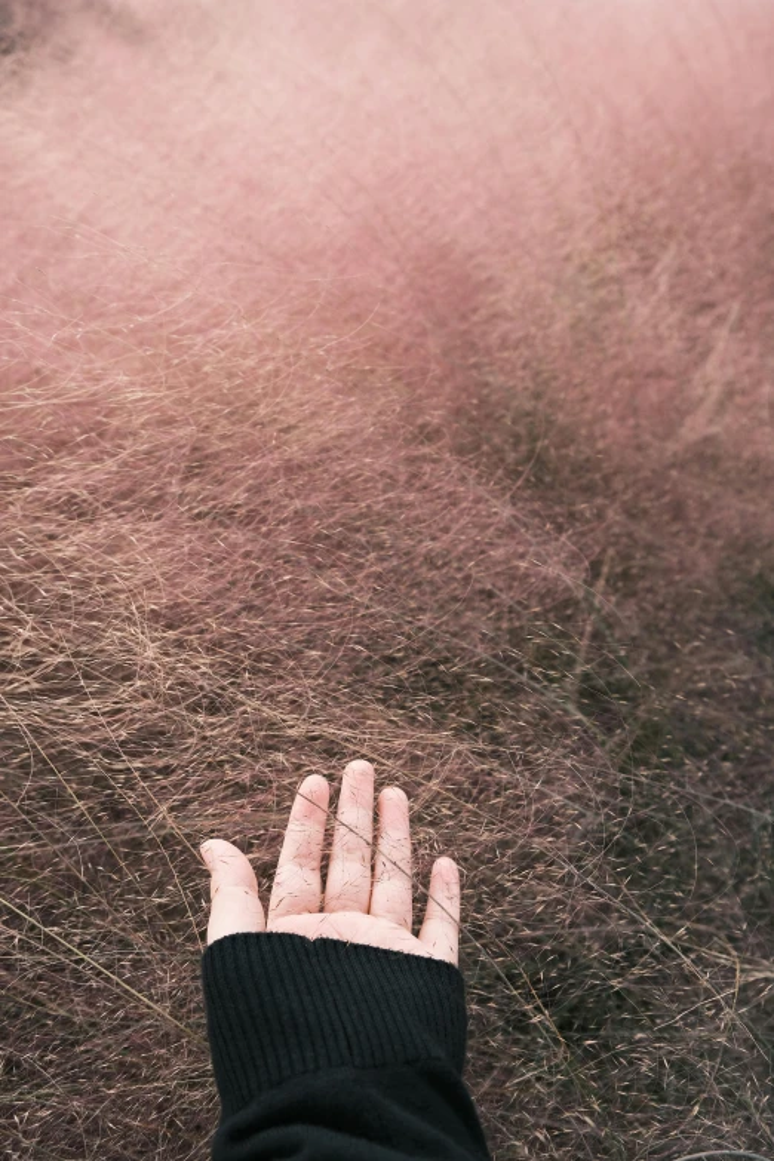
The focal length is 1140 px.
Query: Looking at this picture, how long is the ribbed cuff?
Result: 0.115 meters.
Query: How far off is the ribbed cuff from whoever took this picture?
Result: 0.508 meters.
